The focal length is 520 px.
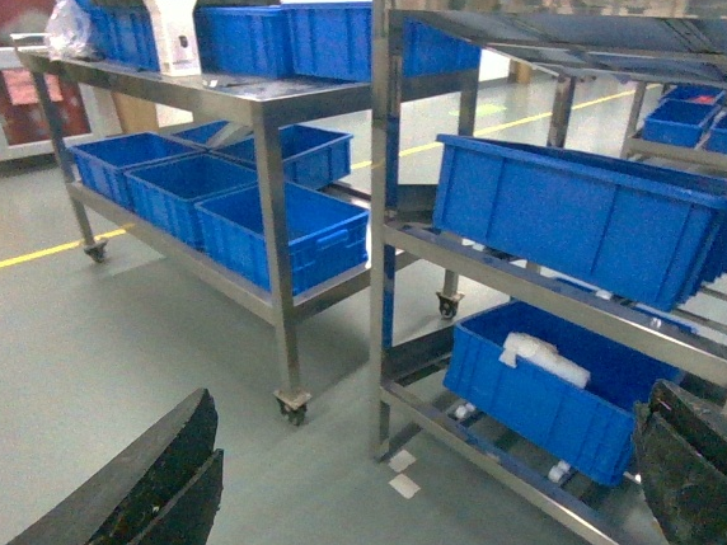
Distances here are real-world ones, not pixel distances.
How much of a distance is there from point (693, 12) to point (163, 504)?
685 mm

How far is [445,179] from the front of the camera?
3.094ft

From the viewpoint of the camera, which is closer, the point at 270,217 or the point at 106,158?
the point at 270,217

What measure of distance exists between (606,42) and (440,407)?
3.340ft

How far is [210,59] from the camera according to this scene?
1.607 meters

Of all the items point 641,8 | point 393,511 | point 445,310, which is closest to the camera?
point 641,8

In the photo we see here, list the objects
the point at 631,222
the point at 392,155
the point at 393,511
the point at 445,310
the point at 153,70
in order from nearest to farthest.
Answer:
1. the point at 631,222
2. the point at 392,155
3. the point at 393,511
4. the point at 153,70
5. the point at 445,310

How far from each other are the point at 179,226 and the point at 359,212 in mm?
574

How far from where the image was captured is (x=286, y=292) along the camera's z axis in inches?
49.45

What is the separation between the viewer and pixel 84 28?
5.887ft

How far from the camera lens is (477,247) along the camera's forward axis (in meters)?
0.964

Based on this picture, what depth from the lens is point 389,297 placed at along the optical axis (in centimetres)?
110.5

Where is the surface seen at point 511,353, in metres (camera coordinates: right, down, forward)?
(0.304, 0.168, 1.042)

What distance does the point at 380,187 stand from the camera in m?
0.980

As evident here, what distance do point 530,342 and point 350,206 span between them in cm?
68.7

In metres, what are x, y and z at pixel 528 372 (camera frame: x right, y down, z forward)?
(0.334, 0.205, 1.024)

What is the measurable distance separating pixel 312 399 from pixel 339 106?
85.1 cm

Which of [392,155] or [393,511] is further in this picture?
[393,511]

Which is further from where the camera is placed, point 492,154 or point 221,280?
point 221,280

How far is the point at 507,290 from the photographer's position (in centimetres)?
82.9

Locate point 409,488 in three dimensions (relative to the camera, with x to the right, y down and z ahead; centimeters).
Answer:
(11.5, 54.2, 126.0)

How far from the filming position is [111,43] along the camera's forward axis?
1.776m

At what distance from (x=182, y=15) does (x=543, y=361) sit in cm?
131.1
